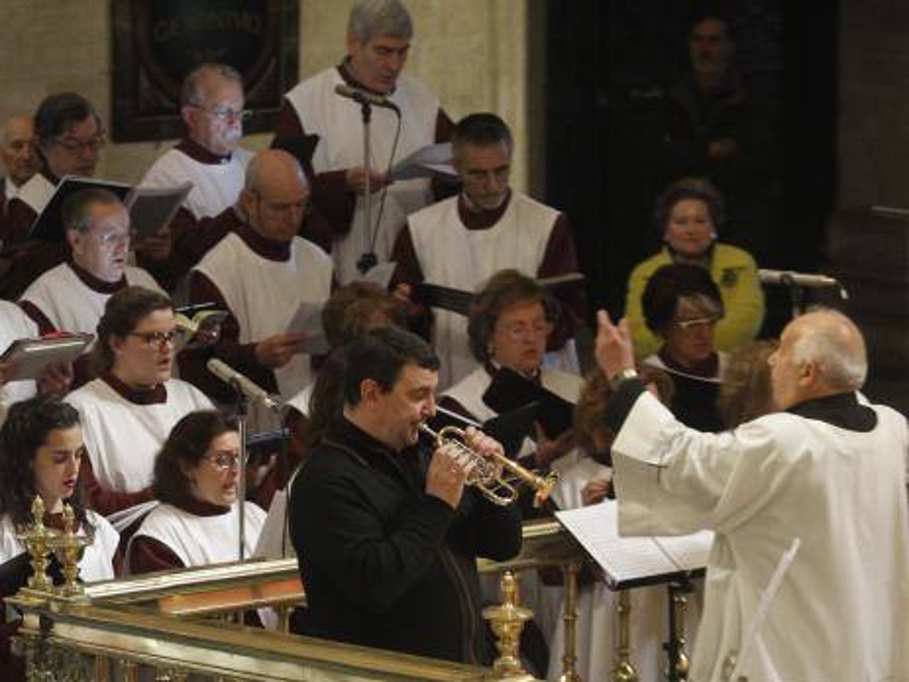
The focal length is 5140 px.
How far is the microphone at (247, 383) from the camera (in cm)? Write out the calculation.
Edges: (207, 361), (280, 410)
Real span across the line of sight ≈ 27.0 cm
Span in the image = √((280 - 207)² + (410 - 361)²) = 88 px
Depth = focal length · real span / span in the image = 5140 · 27.0 / 88 = 1577.0 cm
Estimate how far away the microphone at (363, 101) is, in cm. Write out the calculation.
Edges: (334, 90), (399, 112)
Real span across the line of sight ≈ 26.4 cm
Span in the image = √((399 - 334)² + (112 - 90)²) = 69 px
Depth = focal length · real span / span in the image = 5140 · 26.4 / 69 = 1966.6 cm
